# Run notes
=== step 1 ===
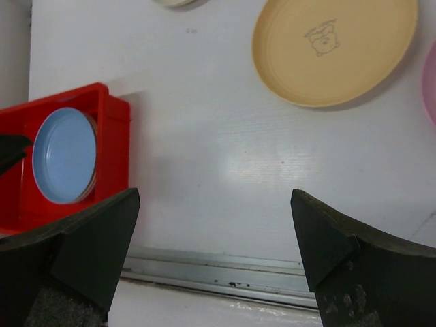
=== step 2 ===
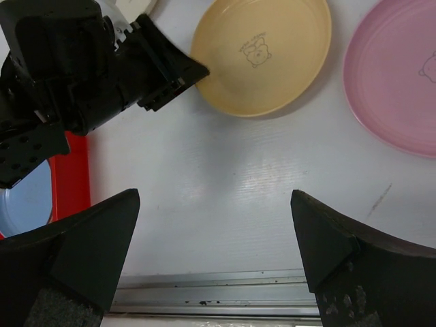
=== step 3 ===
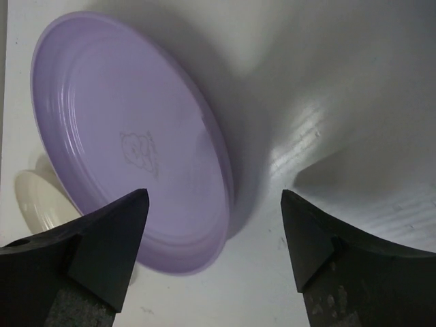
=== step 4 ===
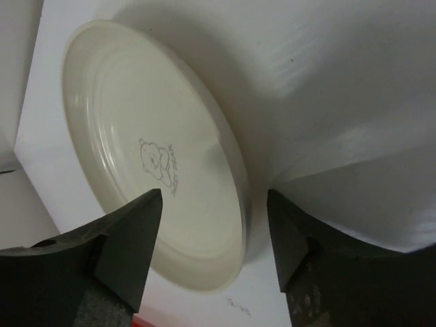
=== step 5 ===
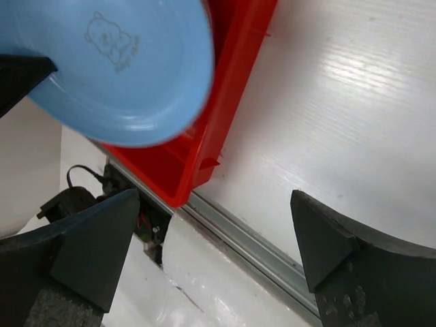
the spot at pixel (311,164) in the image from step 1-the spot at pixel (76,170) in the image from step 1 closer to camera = The spot at pixel (311,164) in the image from step 1
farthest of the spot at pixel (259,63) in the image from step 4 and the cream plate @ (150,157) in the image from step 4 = The cream plate @ (150,157) in the image from step 4
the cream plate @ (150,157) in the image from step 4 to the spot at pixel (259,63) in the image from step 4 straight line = 0.125 m
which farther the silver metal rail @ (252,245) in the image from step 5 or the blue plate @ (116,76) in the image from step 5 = The silver metal rail
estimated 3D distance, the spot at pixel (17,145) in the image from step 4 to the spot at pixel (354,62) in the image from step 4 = 0.679 m
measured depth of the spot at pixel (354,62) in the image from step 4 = 0.098 m
